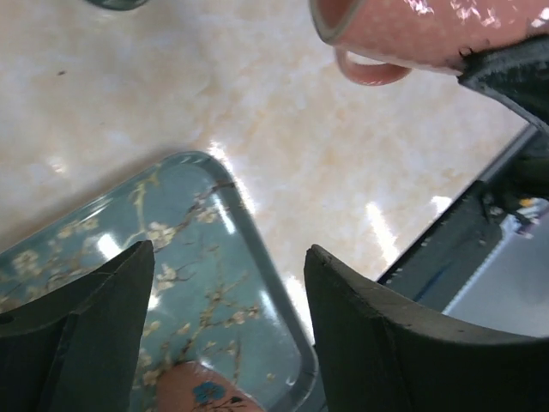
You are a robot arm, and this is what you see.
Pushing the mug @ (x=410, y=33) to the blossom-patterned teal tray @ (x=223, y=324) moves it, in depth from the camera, farther
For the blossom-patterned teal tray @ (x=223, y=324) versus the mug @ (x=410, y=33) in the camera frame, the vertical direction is down.
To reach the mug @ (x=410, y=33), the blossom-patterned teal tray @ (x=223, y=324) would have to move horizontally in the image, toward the right.
